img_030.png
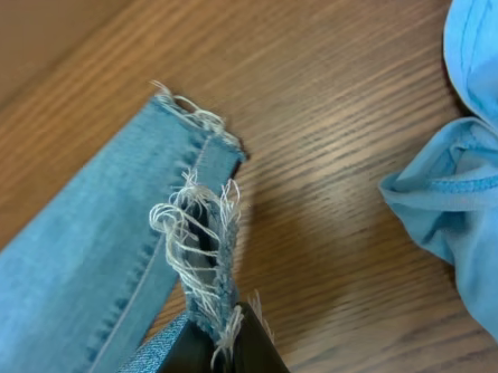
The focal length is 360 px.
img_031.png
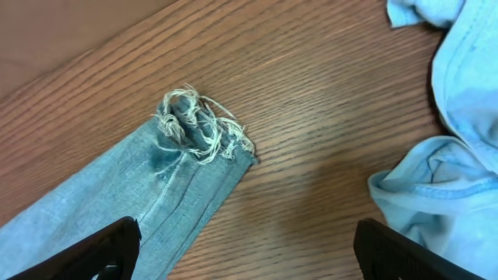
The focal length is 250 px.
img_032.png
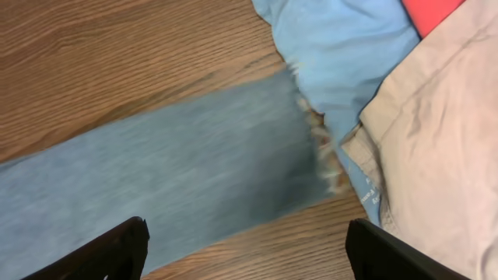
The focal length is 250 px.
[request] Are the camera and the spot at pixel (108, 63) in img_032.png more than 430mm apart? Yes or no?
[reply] no
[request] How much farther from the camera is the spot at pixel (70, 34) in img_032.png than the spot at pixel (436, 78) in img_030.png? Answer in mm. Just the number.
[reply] 81
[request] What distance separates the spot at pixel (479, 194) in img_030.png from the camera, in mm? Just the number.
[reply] 170
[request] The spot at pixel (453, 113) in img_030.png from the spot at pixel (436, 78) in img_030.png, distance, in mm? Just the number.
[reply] 20
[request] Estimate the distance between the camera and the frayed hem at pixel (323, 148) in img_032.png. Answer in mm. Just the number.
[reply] 250
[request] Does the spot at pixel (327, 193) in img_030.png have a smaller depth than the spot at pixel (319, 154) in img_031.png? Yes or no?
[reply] no
